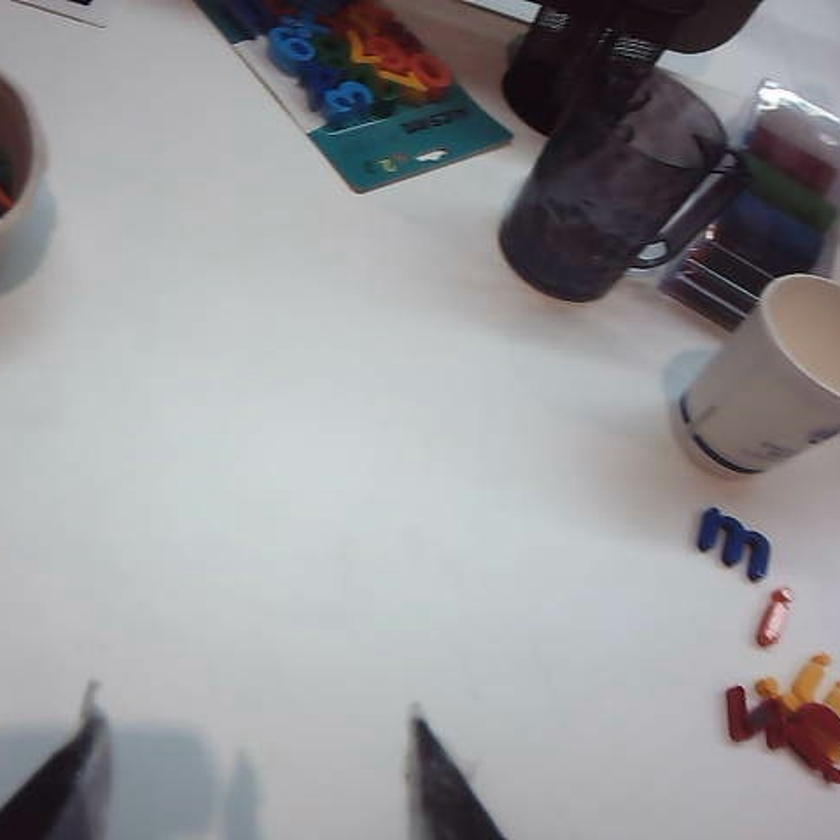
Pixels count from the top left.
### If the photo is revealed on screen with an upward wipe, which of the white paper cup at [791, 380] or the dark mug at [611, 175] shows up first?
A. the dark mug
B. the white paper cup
B.

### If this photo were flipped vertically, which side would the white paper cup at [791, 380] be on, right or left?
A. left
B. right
B.

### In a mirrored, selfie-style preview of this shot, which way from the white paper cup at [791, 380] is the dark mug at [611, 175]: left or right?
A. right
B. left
A.

